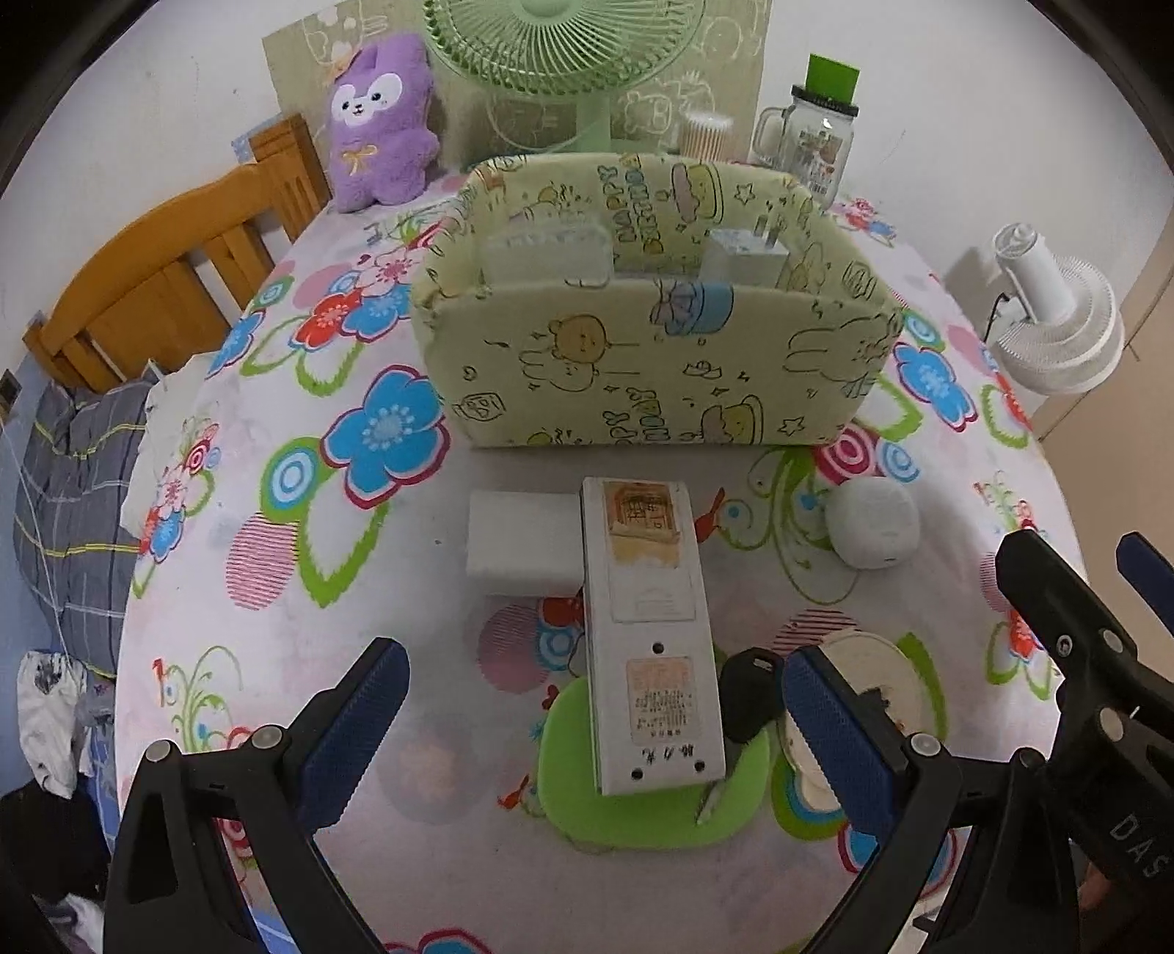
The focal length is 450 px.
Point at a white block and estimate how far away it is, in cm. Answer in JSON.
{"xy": [521, 543], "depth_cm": 17.6}
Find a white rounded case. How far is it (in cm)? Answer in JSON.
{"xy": [872, 521], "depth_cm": 18.6}
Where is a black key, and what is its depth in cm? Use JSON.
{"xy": [748, 694], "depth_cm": 16.2}
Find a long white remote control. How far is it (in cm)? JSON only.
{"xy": [650, 638], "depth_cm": 15.3}
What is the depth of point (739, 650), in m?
0.18
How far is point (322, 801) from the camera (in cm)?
6.0
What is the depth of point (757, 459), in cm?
22.2
